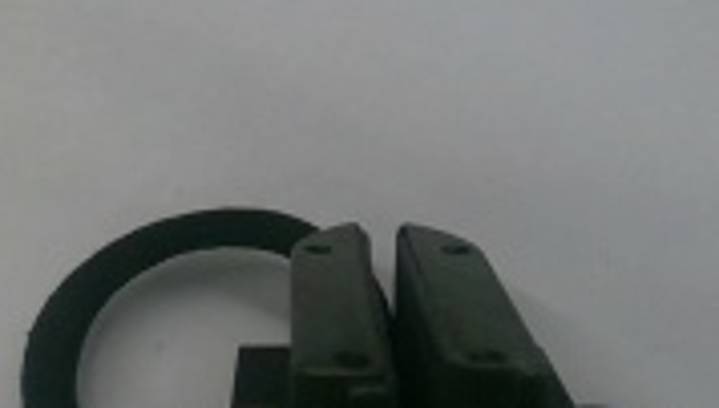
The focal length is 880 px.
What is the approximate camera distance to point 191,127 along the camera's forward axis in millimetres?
131

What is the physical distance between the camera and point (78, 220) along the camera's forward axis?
12.2 centimetres

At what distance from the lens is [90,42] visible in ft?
0.444

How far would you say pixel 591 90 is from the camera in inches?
5.56

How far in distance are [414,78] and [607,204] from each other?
3.5 centimetres

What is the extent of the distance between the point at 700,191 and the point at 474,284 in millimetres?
67

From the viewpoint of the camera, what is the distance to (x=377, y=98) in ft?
0.447

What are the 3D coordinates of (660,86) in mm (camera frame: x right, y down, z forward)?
(47, -18, 143)

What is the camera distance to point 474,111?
0.137 meters

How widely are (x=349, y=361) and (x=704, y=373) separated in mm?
70

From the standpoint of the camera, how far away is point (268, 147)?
0.428ft

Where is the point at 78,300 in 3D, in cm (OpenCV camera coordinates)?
(-3.6, 1.2, 11.0)

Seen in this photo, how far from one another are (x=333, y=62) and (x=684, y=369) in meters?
0.068

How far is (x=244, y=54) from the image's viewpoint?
0.450 feet

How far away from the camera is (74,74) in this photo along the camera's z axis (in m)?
0.133

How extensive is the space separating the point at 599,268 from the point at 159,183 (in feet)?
0.210

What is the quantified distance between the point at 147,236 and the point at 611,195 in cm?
6.8

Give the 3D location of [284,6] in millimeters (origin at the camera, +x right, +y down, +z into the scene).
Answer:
(-12, -32, 142)
